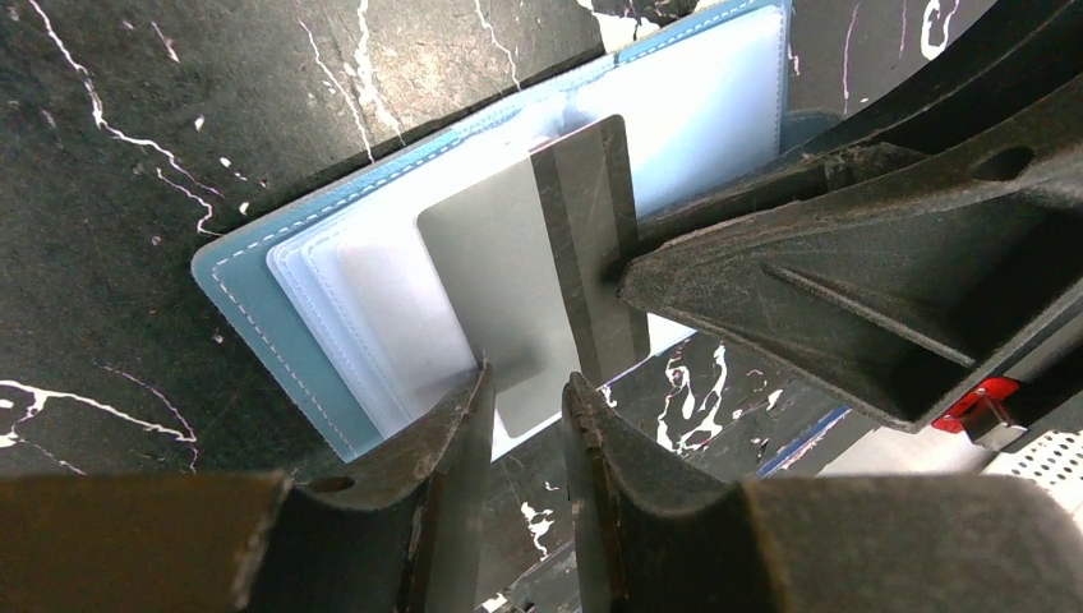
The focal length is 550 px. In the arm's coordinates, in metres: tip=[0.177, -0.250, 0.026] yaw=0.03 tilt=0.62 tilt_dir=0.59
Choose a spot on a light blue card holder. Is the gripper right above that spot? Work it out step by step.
Light blue card holder: pixel (694, 83)
Spot straight below the gripper: (513, 367)
Offset right in the image ~ 0.055 m
Offset up in the image ~ 0.069 m
Image right, in the arm's axes = (cos(yaw), sin(yaw)) = (cos(0.03), sin(0.03)) = (1.000, 0.030)
Image up, in the arm's axes = (-sin(yaw), cos(yaw)) = (-0.030, 1.000)
Move = offset right * image right + offset up * image up = 0.055 * (1.000, 0.030) + 0.069 * (-0.030, 1.000) = (0.053, 0.071) m
Target = tip + move = (0.177, -0.250) + (0.053, 0.071) = (0.230, -0.179) m
Length of the move = sqrt(0.053**2 + 0.071**2) = 0.089 m
Lined up (within 0.02 m)? 0.089 >= 0.02, so no
